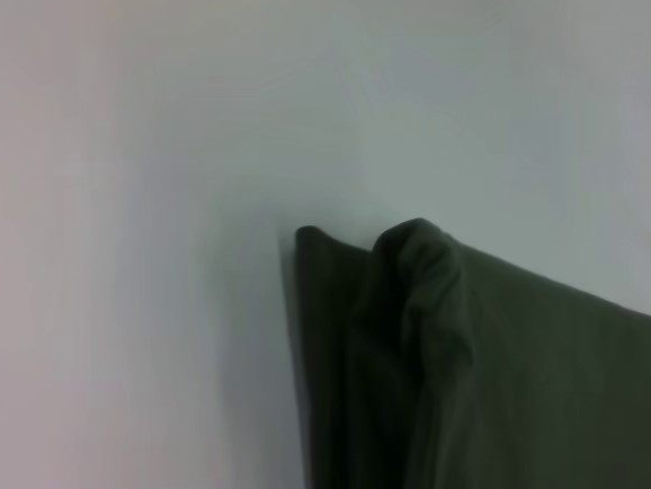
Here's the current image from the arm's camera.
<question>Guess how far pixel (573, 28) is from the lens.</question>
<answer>Approx. 53.7 cm</answer>
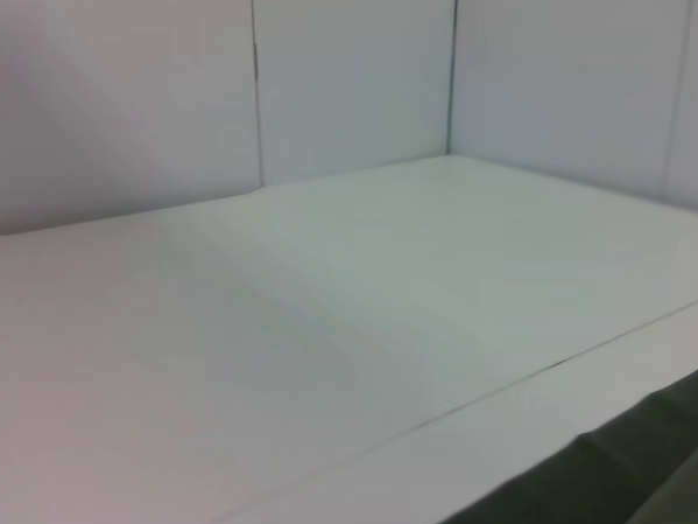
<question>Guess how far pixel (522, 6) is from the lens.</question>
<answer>Approx. 103.9 cm</answer>
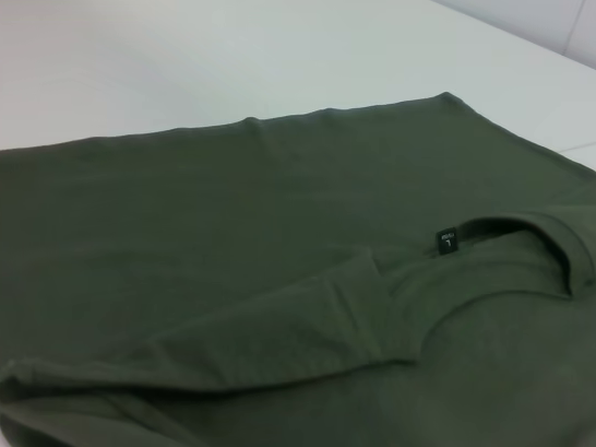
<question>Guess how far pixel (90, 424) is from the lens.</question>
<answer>Approx. 27.2 cm</answer>
